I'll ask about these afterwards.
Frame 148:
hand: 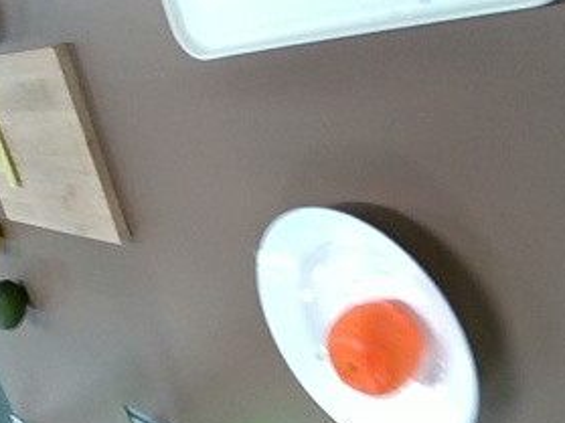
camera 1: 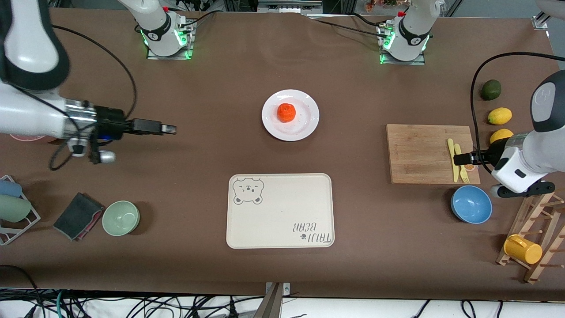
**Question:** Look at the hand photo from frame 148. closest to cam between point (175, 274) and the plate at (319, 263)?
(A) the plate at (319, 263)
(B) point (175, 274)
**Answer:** (A) the plate at (319, 263)

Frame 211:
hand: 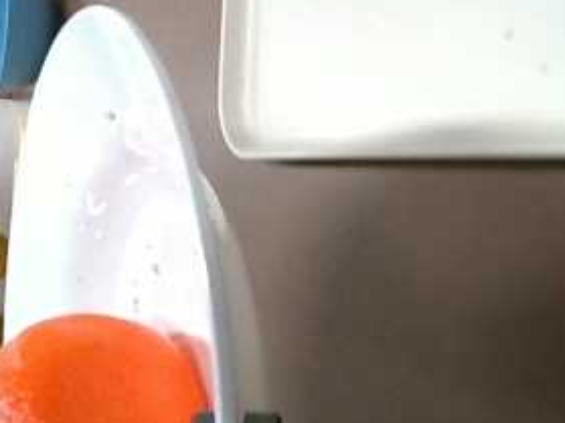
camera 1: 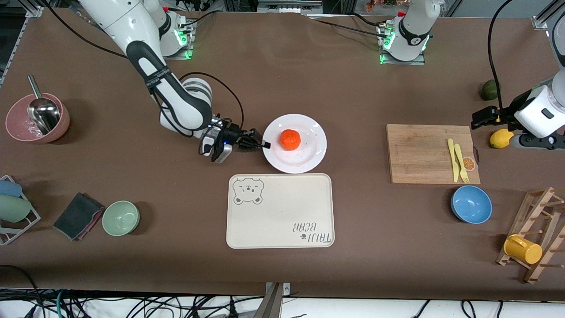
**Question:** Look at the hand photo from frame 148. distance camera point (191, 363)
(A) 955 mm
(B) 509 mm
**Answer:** (A) 955 mm

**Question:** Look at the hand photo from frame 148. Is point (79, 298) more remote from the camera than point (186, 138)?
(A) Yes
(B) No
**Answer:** (A) Yes

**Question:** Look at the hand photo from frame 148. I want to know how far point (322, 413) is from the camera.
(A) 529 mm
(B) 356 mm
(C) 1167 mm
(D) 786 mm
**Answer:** (D) 786 mm

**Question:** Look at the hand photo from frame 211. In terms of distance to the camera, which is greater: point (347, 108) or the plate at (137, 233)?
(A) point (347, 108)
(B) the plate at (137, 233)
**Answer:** (A) point (347, 108)

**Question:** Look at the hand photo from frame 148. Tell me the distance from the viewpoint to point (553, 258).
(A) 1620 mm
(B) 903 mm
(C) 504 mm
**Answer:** (C) 504 mm

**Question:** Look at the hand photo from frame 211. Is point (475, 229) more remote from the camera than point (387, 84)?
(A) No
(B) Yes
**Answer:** (A) No

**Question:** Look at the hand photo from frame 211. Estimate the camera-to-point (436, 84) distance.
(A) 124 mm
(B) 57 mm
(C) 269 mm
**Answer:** (C) 269 mm

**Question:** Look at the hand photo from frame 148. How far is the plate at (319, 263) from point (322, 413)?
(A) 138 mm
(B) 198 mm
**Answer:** (B) 198 mm

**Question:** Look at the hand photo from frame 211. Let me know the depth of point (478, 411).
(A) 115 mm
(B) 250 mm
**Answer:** (B) 250 mm

